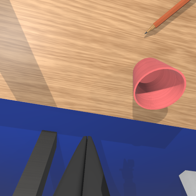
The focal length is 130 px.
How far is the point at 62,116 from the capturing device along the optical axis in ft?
4.100

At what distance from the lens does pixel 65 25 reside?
0.249 metres

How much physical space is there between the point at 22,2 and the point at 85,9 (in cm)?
10.7

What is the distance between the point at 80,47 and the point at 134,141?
138.0 cm

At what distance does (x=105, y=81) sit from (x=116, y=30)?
11.1 cm

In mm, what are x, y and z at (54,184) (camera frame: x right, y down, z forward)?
(-707, 1405, 2188)

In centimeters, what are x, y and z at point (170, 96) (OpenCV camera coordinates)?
(14.2, -0.3, 26.1)

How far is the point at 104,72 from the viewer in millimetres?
305

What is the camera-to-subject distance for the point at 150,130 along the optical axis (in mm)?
1341

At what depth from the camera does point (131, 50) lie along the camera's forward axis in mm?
273

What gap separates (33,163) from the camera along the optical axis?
1.103 m

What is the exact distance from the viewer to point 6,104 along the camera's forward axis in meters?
1.177

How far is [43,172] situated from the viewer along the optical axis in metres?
1.064

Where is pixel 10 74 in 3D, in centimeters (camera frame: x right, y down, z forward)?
(-20.3, -5.5, 31.3)

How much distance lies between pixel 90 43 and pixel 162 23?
0.138m

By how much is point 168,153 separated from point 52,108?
56.30 inches

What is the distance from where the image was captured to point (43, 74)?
1.021 ft

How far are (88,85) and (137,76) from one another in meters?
0.129
